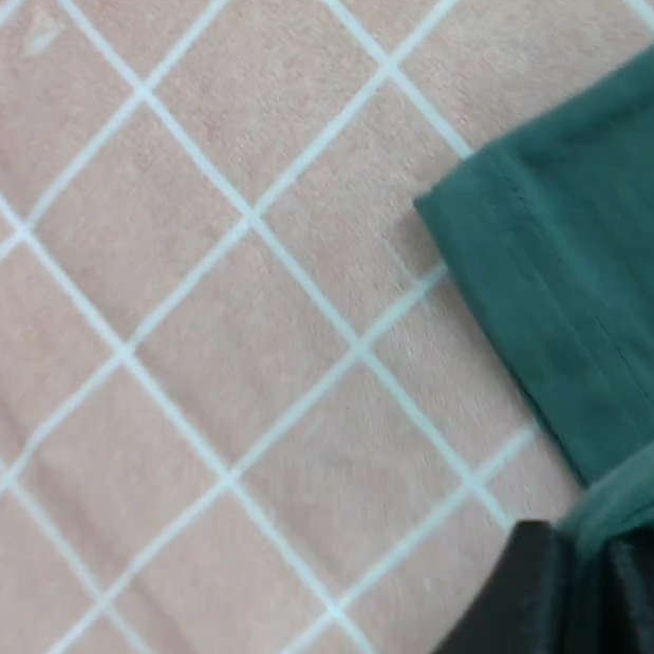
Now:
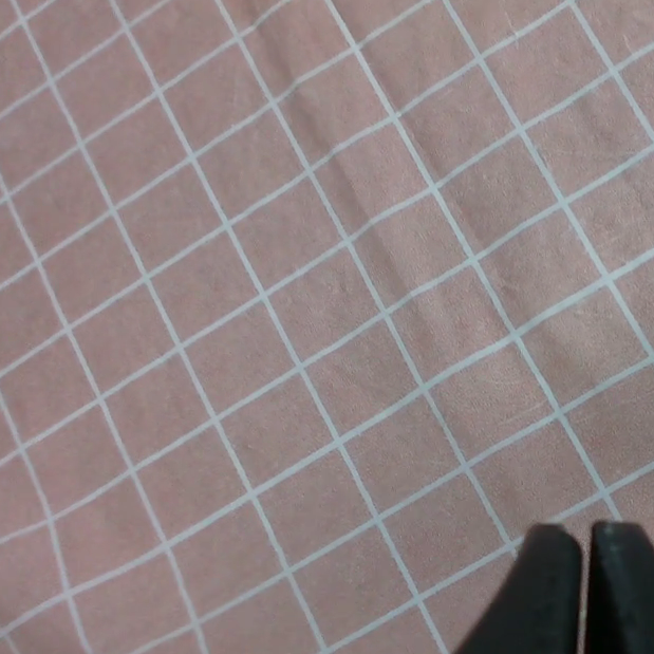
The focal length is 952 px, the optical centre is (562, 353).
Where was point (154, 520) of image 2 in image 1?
out of view
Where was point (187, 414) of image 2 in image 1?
out of view
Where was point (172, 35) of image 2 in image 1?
out of view
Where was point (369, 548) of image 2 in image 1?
out of view
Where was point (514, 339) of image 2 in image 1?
out of view
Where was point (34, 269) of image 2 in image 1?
out of view
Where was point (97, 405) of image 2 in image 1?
out of view
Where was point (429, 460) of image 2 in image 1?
out of view
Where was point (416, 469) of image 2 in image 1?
out of view
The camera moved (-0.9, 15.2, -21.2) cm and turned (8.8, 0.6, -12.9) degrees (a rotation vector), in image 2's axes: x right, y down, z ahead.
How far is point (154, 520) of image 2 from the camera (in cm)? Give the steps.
Same point in image 1: out of view, so can't triangulate
Depth by eye: about 44.4 cm
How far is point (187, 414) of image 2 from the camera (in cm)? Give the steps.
Same point in image 1: out of view, so can't triangulate
Depth by eye: about 44.6 cm
